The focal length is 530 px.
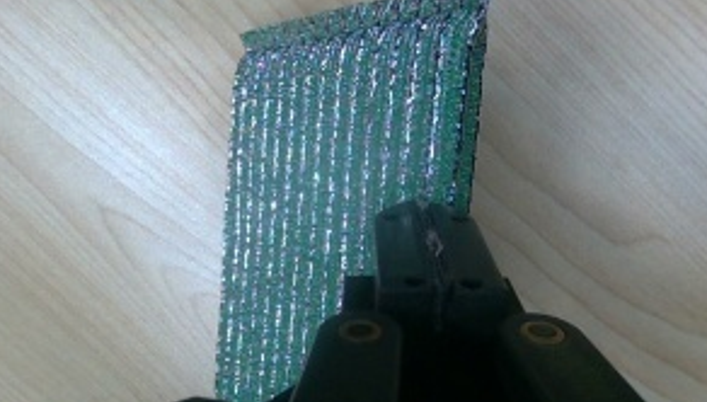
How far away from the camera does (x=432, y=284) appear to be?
8.2 cm

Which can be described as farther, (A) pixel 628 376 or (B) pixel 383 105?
(A) pixel 628 376

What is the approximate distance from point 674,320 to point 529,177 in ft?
0.24

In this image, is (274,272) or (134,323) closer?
(274,272)

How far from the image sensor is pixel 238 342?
0.18 m

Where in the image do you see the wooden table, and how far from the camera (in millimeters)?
(679, 117), 177 millimeters

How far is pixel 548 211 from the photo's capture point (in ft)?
0.60

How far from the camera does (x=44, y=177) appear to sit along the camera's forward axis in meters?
0.19

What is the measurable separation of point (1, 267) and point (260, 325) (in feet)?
0.34

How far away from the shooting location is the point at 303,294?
6.48 inches

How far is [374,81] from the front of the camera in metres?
0.14

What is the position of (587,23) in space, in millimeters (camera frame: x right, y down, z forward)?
(79, -60, 177)

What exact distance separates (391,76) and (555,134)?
0.250ft

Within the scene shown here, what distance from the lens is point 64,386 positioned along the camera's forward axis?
0.20 metres

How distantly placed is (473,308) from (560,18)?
136 mm

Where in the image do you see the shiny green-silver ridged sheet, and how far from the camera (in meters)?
(349, 141), 0.149 meters

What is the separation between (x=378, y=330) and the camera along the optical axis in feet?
0.24

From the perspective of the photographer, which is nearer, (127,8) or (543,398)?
(543,398)

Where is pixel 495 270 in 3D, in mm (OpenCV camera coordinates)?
(23, 11, 85)
